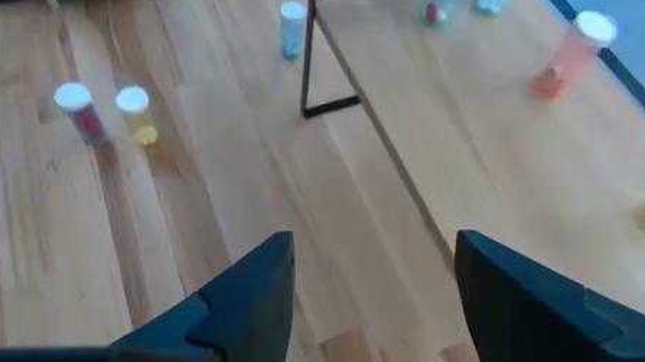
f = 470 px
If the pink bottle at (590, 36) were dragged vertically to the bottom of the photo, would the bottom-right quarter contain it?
Yes.
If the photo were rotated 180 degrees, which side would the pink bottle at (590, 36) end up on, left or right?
Left.
